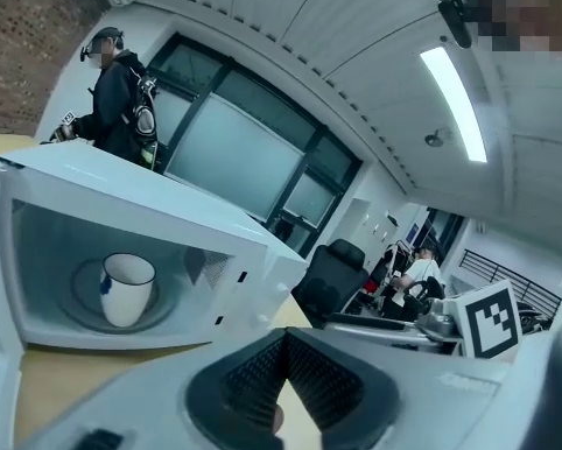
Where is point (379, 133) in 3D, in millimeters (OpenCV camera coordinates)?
(1450, -1393, 2322)

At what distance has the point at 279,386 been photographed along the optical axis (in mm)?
83

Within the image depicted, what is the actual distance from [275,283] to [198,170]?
2326 millimetres

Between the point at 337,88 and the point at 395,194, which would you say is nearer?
the point at 337,88

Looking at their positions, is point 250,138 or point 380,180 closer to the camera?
point 250,138

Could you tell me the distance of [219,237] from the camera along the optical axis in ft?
0.737

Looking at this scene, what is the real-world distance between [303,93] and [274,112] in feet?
1.590

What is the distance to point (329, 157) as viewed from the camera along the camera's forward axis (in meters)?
2.767

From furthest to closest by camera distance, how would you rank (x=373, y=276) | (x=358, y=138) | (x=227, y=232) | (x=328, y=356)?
1. (x=373, y=276)
2. (x=358, y=138)
3. (x=227, y=232)
4. (x=328, y=356)

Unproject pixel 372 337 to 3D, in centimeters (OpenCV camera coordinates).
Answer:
(8.3, 9.8, 12.7)

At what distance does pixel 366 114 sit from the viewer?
84.59 inches

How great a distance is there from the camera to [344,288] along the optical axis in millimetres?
1311

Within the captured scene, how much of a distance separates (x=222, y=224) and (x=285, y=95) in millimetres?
2837

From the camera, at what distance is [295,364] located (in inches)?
3.34

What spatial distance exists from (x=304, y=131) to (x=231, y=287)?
9.246 feet

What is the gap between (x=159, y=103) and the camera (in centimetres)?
182.5

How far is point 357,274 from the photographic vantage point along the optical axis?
1315mm

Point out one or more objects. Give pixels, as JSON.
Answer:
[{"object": "cup", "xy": [128, 287]}]
